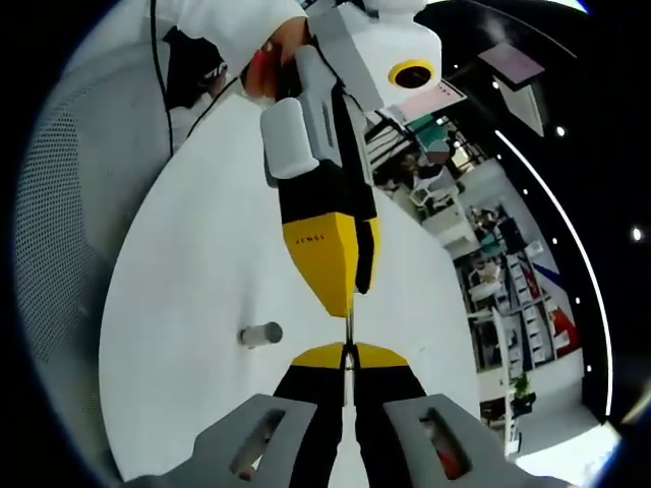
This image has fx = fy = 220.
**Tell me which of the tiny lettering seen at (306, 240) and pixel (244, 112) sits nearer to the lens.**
the tiny lettering seen at (306, 240)

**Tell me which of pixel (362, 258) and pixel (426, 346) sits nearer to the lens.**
pixel (362, 258)

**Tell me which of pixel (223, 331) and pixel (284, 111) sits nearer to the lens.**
pixel (284, 111)

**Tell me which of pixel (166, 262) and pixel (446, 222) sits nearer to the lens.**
pixel (166, 262)

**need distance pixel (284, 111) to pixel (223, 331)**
0.210 m

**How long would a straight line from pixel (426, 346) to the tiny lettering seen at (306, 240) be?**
0.518 m

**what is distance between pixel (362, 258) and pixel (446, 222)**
3.459 m

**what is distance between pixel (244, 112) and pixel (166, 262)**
0.361 m

